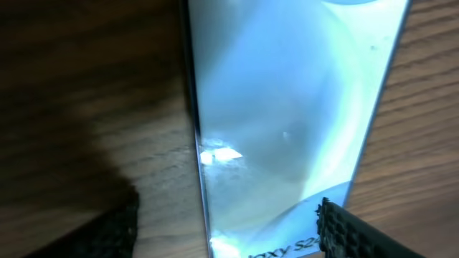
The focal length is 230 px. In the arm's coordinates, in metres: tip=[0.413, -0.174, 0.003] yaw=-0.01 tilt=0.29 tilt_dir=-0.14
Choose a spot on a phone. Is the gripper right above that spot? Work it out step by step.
Phone: pixel (289, 57)
Going straight down, the gripper lands at: (223, 200)
Offset right in the image ≈ 0.022 m
Offset up in the image ≈ 0.059 m
Image right, in the arm's axes = (cos(yaw), sin(yaw)) = (cos(-0.01), sin(-0.01)) = (1.000, -0.010)
Image up, in the arm's axes = (-sin(yaw), cos(yaw)) = (0.010, 1.000)
Move = offset right * image right + offset up * image up = 0.022 * (1.000, -0.010) + 0.059 * (0.010, 1.000) = (0.023, 0.059) m
Target = tip + move = (0.413, -0.174) + (0.023, 0.059) = (0.436, -0.115) m
Length of the move = sqrt(0.023^2 + 0.059^2) = 0.063 m
Lined up (within 0.02 m)? 0.063 >= 0.02, so no
